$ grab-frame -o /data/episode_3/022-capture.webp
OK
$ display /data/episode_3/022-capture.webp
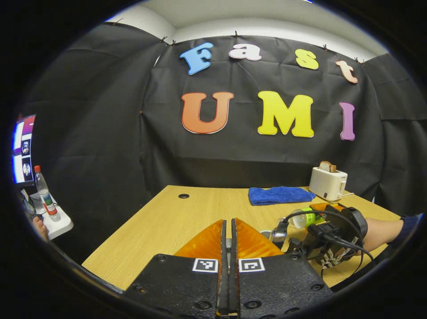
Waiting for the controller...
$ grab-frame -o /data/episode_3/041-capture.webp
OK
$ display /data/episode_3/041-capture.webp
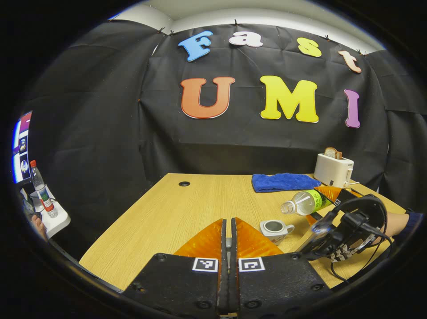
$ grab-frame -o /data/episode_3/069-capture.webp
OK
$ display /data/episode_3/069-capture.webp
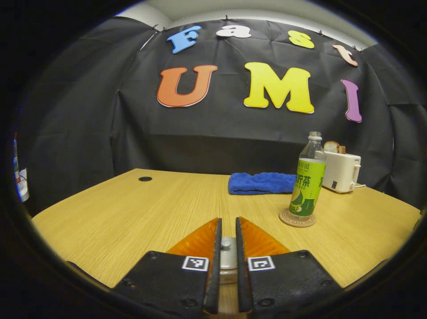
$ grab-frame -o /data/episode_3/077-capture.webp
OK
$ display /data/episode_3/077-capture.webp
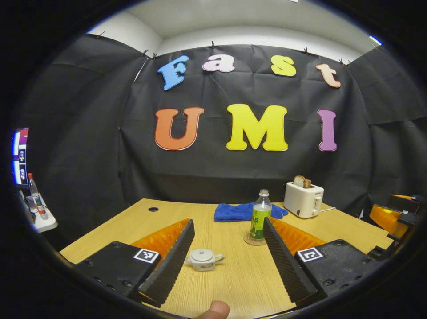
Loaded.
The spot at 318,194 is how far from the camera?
451 mm
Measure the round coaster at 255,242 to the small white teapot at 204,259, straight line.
214 mm
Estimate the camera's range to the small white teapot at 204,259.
231 mm
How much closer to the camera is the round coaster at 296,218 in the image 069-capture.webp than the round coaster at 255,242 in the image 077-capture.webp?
138 mm
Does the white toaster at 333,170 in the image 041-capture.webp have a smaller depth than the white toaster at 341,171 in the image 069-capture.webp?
No
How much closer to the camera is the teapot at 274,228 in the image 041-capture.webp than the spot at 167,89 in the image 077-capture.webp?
606 mm
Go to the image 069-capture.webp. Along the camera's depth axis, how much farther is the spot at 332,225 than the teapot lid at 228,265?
113 mm
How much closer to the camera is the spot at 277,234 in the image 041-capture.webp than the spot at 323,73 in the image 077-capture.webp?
391 mm
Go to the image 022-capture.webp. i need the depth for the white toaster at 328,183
491 mm
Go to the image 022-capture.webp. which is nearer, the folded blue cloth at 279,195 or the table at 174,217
The table
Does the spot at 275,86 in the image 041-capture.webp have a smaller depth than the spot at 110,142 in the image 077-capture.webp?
Yes
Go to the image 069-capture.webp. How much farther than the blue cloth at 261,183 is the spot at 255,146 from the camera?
146 mm
